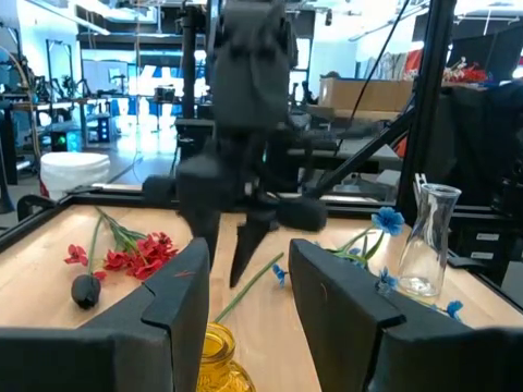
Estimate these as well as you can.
[INFO] Wrist-cam up/down from the gripper's centerline toward the yellow vase @ x=220, y=365: down
[INFO] TCP lateral offset to the yellow vase @ x=220, y=365: 9 millimetres left
